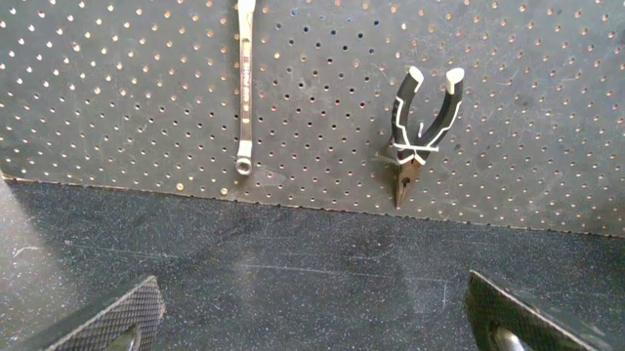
<question>Is the fingertip distance to the silver wrench located at (245, 89) shorter than 100 millimeters?</question>
<answer>no</answer>
